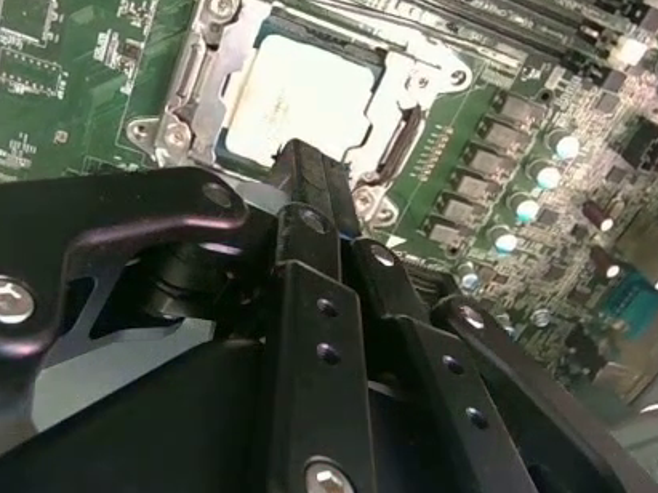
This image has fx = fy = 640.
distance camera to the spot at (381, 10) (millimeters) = 203
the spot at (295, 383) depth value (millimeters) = 75
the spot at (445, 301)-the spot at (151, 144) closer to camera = spot at (445, 301)
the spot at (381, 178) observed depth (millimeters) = 233
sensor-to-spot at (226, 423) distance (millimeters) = 74
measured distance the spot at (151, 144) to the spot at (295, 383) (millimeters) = 163
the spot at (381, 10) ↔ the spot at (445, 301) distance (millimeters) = 115
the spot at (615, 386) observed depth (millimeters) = 266
